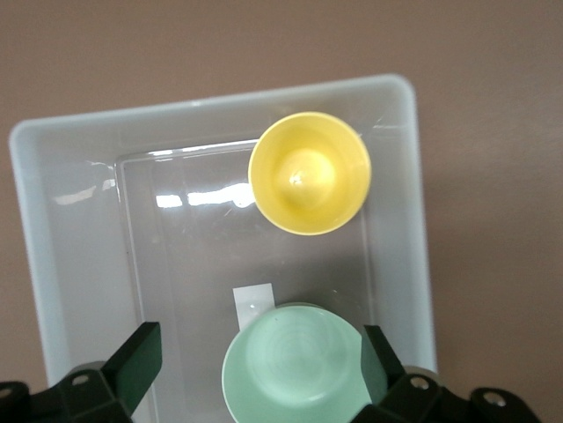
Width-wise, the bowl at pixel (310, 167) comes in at 77 mm.
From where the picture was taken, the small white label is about 309 mm away.
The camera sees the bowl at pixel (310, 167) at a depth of 297 mm.
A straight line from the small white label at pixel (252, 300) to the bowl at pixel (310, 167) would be 129 mm long.
